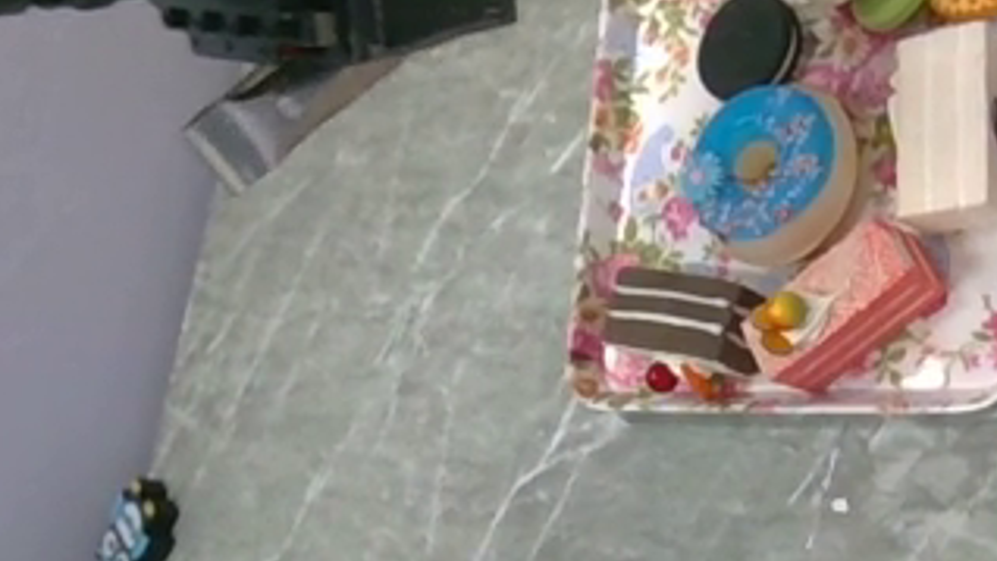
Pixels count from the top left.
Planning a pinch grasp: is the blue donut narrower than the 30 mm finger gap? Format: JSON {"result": false}
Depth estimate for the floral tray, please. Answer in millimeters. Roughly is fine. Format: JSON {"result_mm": 435}
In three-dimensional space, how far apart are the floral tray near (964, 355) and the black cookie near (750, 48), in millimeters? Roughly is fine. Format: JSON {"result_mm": 159}
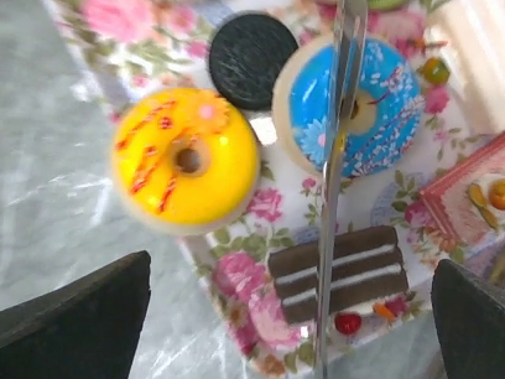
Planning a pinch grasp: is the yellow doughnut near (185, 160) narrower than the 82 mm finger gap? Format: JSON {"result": true}
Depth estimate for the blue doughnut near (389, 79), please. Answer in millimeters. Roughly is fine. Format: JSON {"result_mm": 217}
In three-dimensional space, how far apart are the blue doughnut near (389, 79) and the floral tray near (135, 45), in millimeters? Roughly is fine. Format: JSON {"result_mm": 128}
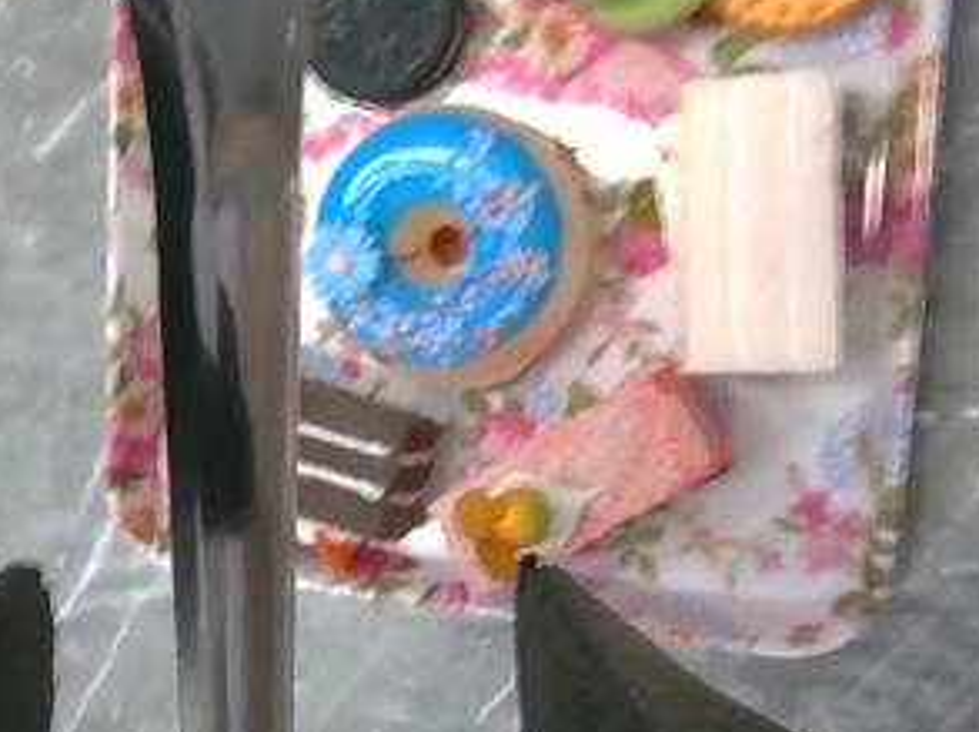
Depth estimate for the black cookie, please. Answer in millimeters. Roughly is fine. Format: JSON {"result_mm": 332}
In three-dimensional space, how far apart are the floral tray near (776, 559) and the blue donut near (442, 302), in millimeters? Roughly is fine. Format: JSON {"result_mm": 102}
